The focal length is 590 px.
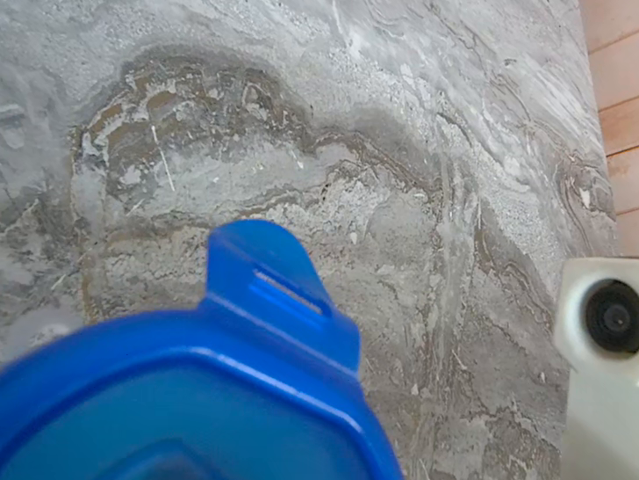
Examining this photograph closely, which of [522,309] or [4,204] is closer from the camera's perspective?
[4,204]

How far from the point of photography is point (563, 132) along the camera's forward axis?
49.0 cm

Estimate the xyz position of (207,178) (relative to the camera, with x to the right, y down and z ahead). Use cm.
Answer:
(-4.5, -2.4, 26.0)

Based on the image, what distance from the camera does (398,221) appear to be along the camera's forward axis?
13.05 inches

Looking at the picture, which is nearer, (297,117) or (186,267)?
(186,267)

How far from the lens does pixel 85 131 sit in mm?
233

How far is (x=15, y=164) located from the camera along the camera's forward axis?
21.7 cm

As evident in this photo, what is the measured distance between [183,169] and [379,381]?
135 mm

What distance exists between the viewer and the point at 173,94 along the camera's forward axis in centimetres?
25.7

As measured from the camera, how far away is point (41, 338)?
0.212 m

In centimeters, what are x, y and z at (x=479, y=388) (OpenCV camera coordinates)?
(9.8, 8.4, 35.0)

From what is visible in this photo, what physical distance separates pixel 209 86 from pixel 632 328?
7.81 inches

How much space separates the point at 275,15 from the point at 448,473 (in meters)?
0.244

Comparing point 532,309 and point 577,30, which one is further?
point 577,30

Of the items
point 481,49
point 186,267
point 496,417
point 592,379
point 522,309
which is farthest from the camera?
point 481,49

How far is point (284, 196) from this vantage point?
285mm

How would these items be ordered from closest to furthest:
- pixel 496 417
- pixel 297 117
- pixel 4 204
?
pixel 4 204 < pixel 297 117 < pixel 496 417

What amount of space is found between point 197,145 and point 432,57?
7.45 inches

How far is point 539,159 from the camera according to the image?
0.452 m

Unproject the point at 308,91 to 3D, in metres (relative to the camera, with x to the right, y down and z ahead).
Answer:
(-0.004, -0.071, 0.306)

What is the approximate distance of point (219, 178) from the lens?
0.867 ft

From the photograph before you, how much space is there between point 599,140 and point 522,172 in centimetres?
17.6

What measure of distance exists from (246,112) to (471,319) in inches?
7.12
